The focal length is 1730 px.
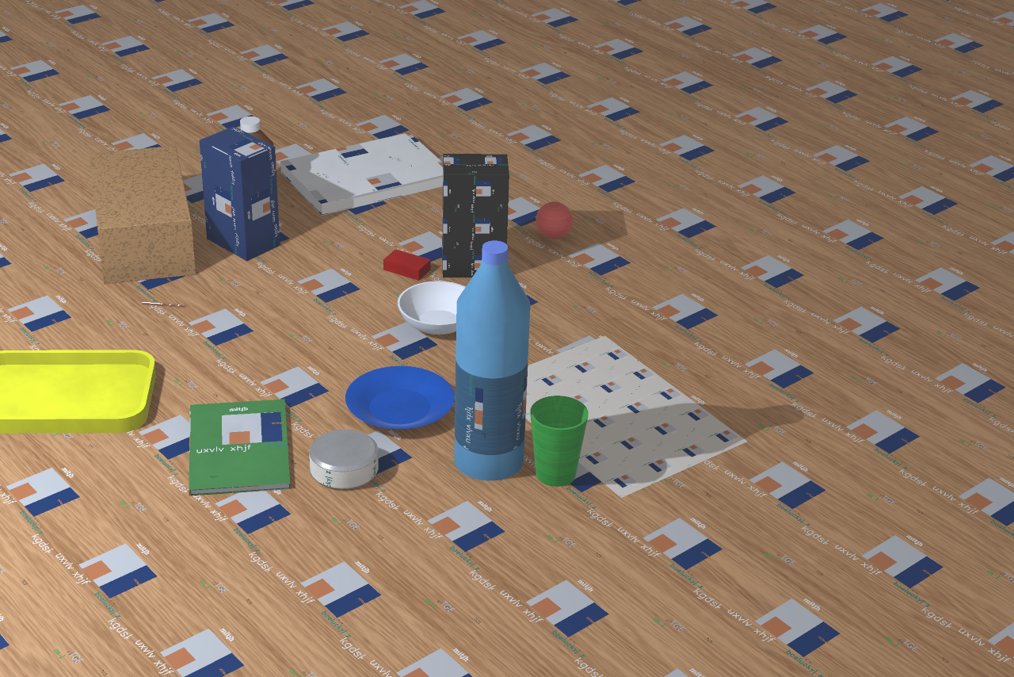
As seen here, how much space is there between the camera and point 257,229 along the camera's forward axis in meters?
2.57

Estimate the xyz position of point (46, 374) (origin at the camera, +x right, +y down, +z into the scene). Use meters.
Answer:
(-0.616, 0.048, 2.319)

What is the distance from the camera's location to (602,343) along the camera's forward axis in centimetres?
242.5

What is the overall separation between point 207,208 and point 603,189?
25.14 inches

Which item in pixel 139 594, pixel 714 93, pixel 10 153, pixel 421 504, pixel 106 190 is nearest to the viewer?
pixel 139 594

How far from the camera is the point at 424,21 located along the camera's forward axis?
3.35 metres

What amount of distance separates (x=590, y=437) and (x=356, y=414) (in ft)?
1.00

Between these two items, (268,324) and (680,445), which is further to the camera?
(268,324)

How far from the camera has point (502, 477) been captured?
216.1 centimetres

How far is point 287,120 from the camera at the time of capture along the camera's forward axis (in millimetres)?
2979

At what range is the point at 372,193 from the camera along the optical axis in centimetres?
273.4

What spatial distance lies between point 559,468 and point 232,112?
1.16 meters

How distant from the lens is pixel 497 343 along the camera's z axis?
6.717 ft

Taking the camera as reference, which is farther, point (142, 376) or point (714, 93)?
point (714, 93)

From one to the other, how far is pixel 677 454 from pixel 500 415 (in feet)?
0.84

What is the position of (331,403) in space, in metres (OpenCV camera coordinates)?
(-0.231, 0.086, 2.287)

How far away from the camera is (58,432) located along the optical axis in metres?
2.22
